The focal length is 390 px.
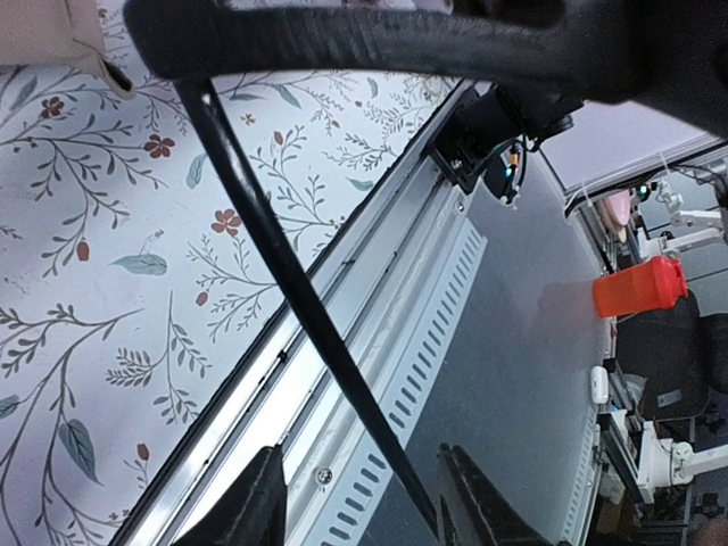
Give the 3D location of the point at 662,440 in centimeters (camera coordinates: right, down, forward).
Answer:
(64.5, 36.9, 59.7)

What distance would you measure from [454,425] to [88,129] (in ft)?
1.097

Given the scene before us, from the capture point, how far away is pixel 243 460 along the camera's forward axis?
187 mm

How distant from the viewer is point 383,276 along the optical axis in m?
0.288

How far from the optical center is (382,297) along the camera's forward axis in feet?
0.924

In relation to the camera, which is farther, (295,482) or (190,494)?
(295,482)

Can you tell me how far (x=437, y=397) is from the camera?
0.949 feet

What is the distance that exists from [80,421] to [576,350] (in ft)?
1.883

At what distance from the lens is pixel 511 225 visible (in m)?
0.447

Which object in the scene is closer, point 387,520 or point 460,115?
point 387,520

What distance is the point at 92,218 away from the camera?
0.168 meters

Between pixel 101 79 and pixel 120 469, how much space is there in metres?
0.222

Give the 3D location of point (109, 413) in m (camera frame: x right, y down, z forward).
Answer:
(-0.120, 0.070, 0.151)

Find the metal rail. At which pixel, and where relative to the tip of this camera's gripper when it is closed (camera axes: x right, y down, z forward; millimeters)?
(375, 341), offset (10, -1, 172)

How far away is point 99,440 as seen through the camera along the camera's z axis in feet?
0.470

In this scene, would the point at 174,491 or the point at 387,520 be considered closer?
the point at 174,491

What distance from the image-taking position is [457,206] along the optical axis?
1.239 ft

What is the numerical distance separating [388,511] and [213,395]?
0.146 meters
